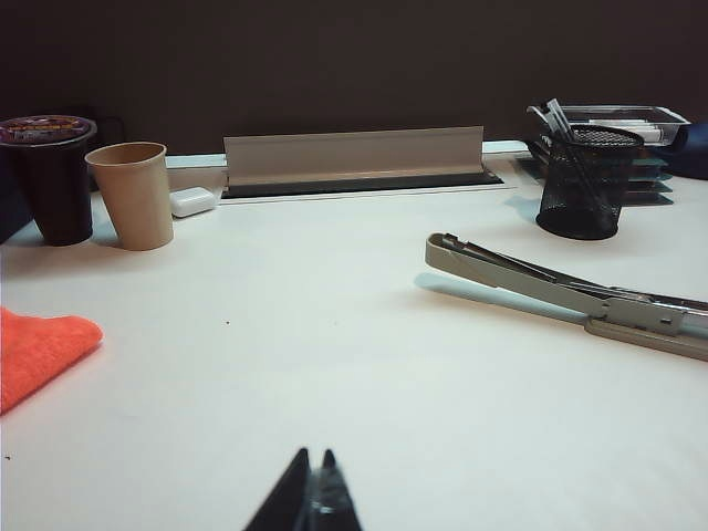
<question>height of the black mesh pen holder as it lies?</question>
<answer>It's 3.8 in tall.</answer>
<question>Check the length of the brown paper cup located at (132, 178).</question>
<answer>About 4.3 in, I think.</answer>
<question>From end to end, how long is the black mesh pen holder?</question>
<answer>4.9 in or so.</answer>
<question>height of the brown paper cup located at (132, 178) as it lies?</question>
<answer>Its top is 3.6 in up.</answer>
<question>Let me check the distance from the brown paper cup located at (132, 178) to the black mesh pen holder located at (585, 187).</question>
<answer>Around 17.5 in.</answer>
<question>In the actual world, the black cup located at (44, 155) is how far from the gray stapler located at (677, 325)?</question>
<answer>I get 21.5 in.</answer>
